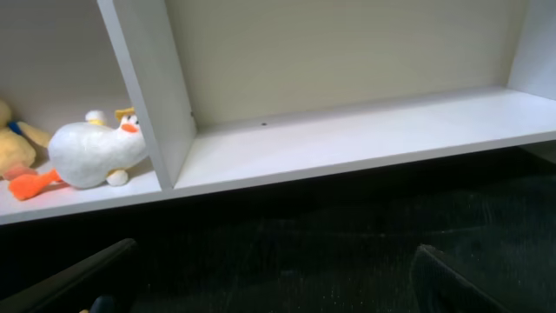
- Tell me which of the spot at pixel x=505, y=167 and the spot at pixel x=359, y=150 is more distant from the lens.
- the spot at pixel x=505, y=167
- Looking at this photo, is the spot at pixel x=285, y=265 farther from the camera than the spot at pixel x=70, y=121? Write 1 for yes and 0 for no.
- 0
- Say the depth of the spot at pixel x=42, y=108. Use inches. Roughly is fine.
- 15in
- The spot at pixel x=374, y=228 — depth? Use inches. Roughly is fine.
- 14in
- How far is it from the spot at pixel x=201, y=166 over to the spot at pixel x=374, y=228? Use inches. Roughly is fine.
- 9in
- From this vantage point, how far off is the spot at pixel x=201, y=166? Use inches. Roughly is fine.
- 13in
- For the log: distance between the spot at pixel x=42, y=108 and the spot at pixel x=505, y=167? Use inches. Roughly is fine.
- 27in
